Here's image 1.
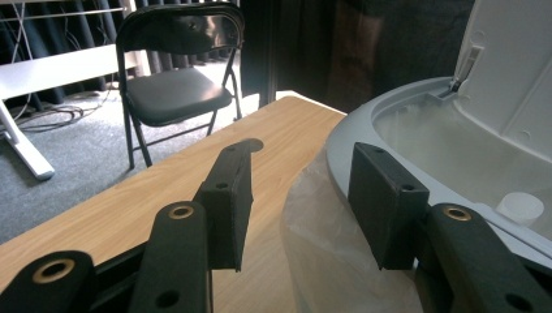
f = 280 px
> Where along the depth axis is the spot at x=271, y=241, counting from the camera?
38.2 cm
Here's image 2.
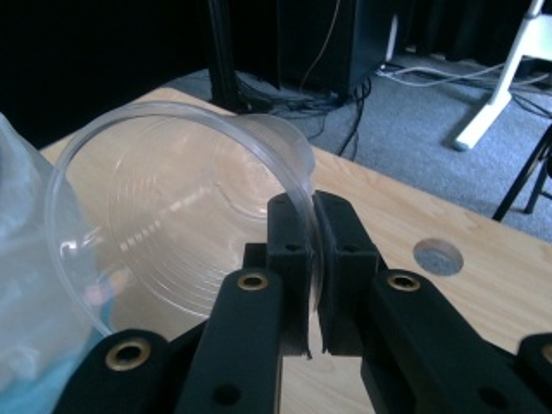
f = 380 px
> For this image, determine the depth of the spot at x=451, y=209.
44.1 cm
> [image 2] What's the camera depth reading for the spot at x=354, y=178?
48.8 cm
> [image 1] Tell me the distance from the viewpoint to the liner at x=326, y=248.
12.1 cm
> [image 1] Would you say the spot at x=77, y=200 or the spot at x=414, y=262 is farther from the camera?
the spot at x=77, y=200
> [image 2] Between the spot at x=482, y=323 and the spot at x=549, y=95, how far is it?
179.8 cm
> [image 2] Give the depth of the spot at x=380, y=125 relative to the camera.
162.6 cm
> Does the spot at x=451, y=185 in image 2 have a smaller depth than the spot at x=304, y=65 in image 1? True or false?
true
